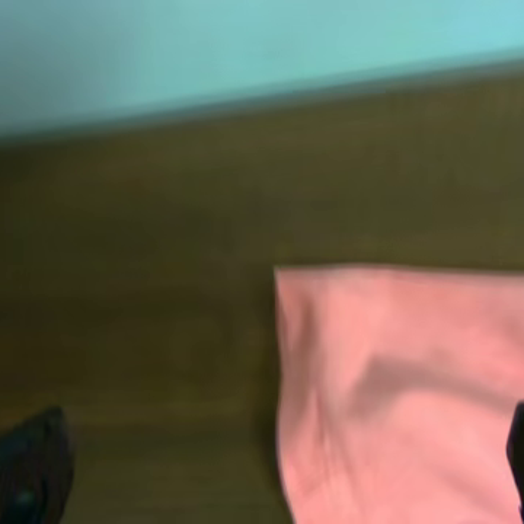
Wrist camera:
the pink cloth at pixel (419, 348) offset left or right of the jaws (centimetres; positive means right)	5.0
gripper advance to level with the pink cloth (centimetres)	8.1
